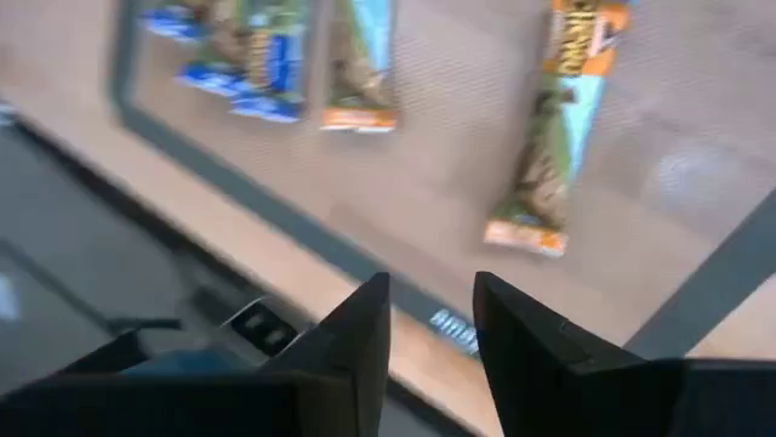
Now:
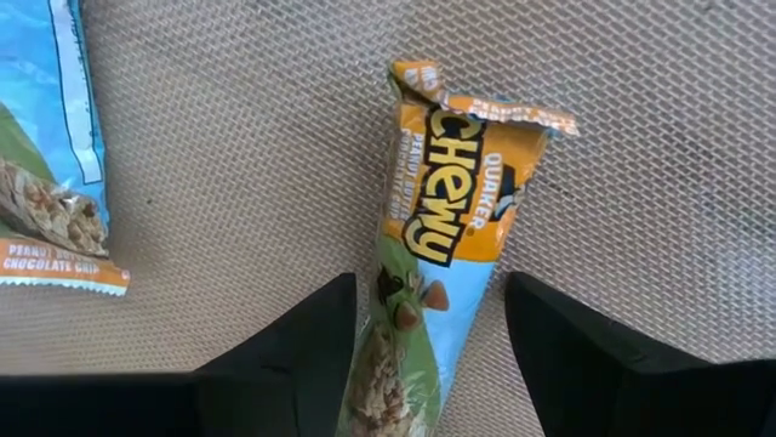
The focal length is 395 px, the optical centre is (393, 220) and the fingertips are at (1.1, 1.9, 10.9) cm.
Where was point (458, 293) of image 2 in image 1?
[585, 93]
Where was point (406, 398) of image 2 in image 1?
[552, 162]
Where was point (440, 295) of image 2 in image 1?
[575, 94]
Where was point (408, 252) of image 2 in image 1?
[556, 75]
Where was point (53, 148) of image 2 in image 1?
[376, 49]
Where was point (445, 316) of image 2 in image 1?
[578, 106]
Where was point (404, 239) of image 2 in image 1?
[554, 68]
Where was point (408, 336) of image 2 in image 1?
[553, 122]
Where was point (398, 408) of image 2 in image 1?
[548, 170]
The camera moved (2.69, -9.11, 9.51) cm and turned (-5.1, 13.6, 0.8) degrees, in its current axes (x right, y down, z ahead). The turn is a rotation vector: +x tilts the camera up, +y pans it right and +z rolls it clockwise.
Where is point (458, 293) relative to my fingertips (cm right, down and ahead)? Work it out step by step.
In image 1: (585, 93)
Lens distortion: small
Corrected for the turn = (585, 93) rotated by (5.1, -13.6, -0.8) degrees = (481, 63)
Parallax in y = 63 − 293 = -230 px
Pixels from centre = 63 − 220 = -157 px
Depth = (focal length × move down − pixels from centre × move ahead) ÷ parallax = (395 × (-9.11) − (-157) × 9.51) ÷ (-230) = (-3598.45 − (-1493.07)) ÷ (-230) = -2105.38 ÷ (-230) = 9.2 cm
Right of the camera = (x − centre x) × depth ÷ focal length = (458 − 393) × 9.2 ÷ 395 = 1.5 cm
Down from the camera = (y − centre y) × depth ÷ focal length = (293 − 220) × 9.2 ÷ 395 = 1.7 cm
Offset = (right, down, depth) − fingertips = (1.5, 1.7, 9.2) − (1.1, 1.9, 10.9) = (0.4, -0.2, -1.7) cm
Between the fingers? yes
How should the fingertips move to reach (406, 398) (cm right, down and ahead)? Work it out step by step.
In image 1: (552, 162)
Lens distortion: small
Corrected for the turn = (552, 162) rotated by (5.1, -13.6, -0.8) degrees = (451, 129)
Parallax in y = 129 − 398 = -269 px
Pixels from centre = 129 − 220 = -91 px
Depth = (focal length × move down − pixels from centre × move ahead) ÷ parallax = (395 × (-9.11) − (-91) × 9.51) ÷ (-269) = (-3598.45 − (-865.41)) ÷ (-269) = -2733.04 ÷ (-269) = 10.2 cm
Right of the camera = (x − centre x) × depth ÷ focal length = (406 − 393) × 10.2 ÷ 395 = 0.3 cm
Down from the camera = (y − centre y) × depth ÷ focal length = (398 − 220) × 10.2 ÷ 395 = 4.6 cm
Offset = (right, down, depth) − fingertips = (0.3, 4.6, 10.2) − (1.1, 1.9, 10.9) = (-0.8, 2.7, -0.7) cm
Between the fingers? no
